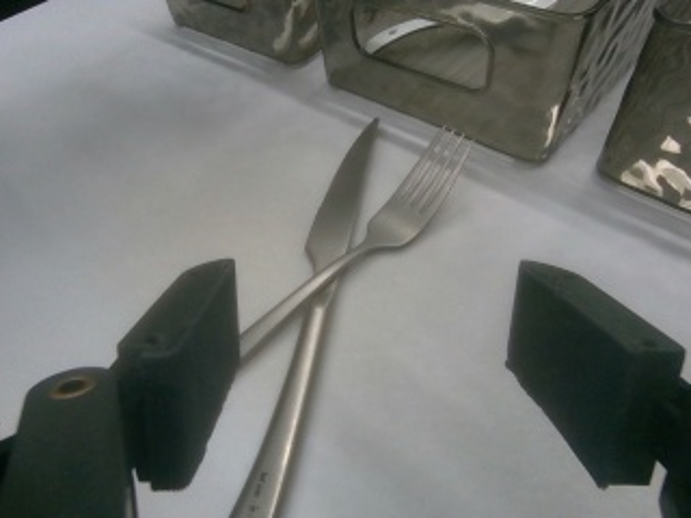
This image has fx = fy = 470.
| closer: the surface at (562, 417) or the surface at (456, 253) | the surface at (562, 417) |
| viewer distance to the surface at (48, 104) | 329 millimetres |
| the surface at (476, 305) depth value | 196 millimetres |
| closer to viewer the surface at (499, 63) vs the surface at (506, 462) | the surface at (506, 462) |
| the surface at (197, 290) distance from lens | 84 millimetres |
